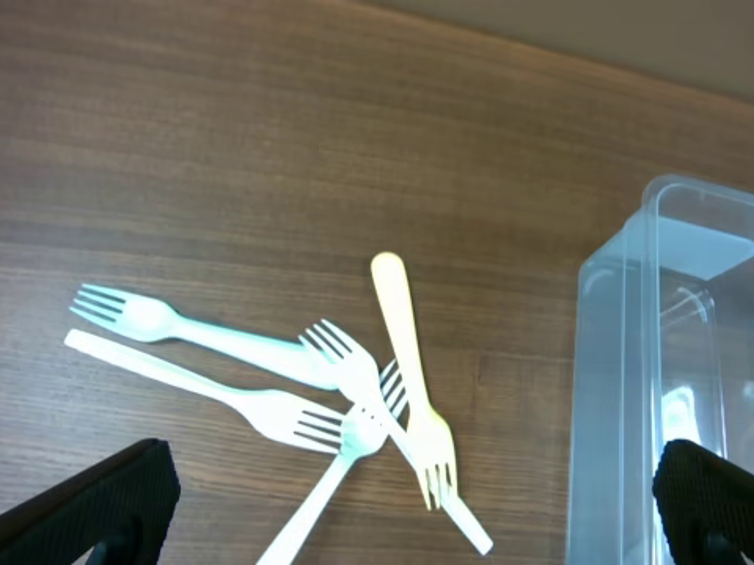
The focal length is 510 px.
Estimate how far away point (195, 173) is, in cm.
33.9
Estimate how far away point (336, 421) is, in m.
0.299
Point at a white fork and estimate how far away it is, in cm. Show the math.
Pixel: (288, 418)
Endpoints: (66, 345), (339, 436)
Apparent span = sqrt((339 - 66)^2 + (436 - 345)^2) = 288 px
Physical span ≈ 16.3 cm
Distance from the camera = focal length * physical span / apparent span = 510 * 16.3 / 288 = 28.9 cm
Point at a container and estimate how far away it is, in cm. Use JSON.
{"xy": [724, 361], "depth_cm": 37.1}
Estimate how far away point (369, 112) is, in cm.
38.5
